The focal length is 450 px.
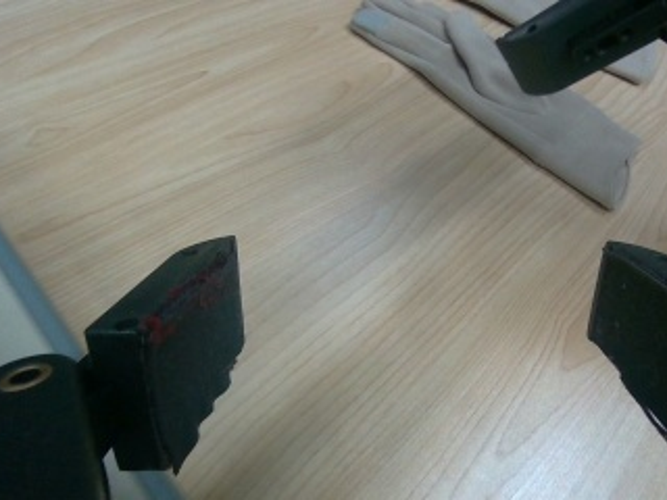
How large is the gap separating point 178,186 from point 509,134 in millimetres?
218

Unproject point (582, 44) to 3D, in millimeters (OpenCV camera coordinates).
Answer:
(71, -59, 122)

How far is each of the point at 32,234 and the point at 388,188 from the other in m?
0.186

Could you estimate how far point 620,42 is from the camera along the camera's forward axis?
12.1cm

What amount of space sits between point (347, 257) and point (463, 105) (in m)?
0.157

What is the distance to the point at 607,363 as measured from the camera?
0.737 feet

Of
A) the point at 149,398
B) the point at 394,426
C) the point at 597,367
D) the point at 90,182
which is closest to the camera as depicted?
the point at 149,398

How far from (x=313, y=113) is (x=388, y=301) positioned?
14.0 centimetres

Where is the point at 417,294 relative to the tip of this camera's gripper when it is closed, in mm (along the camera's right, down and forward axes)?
(25, 16, 124)

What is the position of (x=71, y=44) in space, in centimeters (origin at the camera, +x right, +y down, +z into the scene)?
(-16.8, -13.3, 30.8)

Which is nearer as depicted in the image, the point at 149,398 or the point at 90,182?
the point at 149,398

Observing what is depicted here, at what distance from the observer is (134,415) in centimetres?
7.0

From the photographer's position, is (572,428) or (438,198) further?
(438,198)

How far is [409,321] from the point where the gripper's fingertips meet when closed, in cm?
12.0

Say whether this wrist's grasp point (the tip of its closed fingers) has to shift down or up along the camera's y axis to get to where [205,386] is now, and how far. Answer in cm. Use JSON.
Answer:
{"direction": "down", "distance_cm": 1.7}

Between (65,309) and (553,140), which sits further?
(553,140)

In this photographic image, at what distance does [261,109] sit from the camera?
0.296m

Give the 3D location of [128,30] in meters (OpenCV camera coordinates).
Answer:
(-0.140, -0.151, 0.322)

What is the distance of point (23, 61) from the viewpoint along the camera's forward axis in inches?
11.59

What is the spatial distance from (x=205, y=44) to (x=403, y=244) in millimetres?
203

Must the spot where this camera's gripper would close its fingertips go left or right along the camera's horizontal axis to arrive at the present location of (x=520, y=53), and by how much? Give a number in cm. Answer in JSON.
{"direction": "right", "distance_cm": 3.6}

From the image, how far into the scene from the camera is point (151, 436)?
71 millimetres

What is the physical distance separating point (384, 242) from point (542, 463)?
5.21 inches

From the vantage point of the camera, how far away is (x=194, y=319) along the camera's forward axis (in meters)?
0.080

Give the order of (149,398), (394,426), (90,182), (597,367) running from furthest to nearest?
(90,182) > (597,367) > (394,426) > (149,398)

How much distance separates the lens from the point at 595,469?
7.71 inches

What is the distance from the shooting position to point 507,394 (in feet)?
0.692
